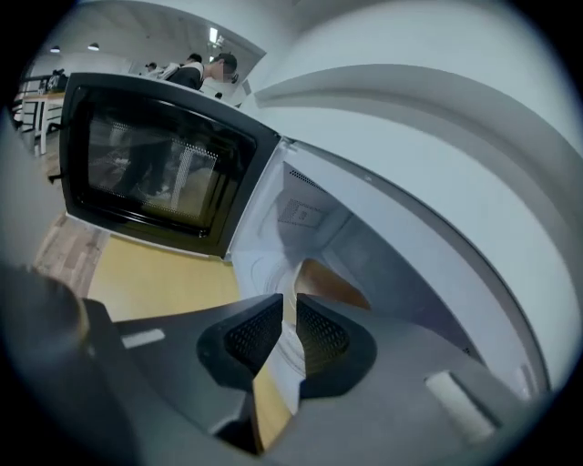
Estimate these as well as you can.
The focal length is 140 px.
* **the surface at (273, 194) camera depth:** 7.9in
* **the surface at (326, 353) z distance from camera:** 2.7in
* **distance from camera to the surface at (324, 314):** 2.9in
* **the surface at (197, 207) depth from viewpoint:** 7.5in
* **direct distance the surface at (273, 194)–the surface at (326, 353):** 7.6in
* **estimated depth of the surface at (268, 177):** 7.1in
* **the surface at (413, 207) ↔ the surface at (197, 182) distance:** 9.3in
